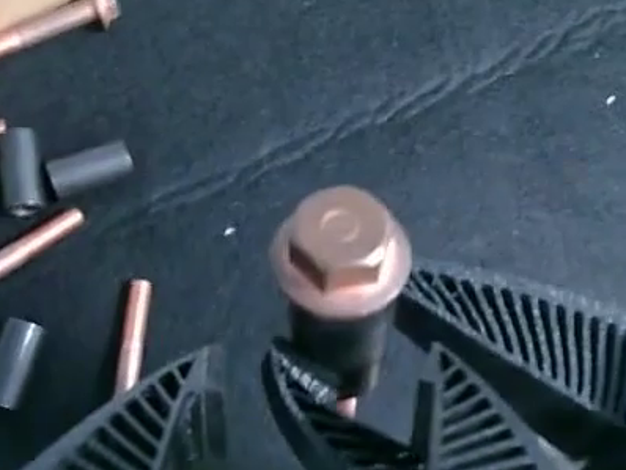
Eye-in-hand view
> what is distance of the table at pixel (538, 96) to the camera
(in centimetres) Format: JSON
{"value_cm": 35.9}
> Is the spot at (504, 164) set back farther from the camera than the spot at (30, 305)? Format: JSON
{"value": true}
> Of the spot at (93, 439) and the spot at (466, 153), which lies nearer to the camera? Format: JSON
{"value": "spot at (93, 439)"}
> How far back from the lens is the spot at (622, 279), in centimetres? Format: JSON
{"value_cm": 34.8}
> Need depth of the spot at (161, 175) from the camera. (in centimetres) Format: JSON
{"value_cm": 31.4}
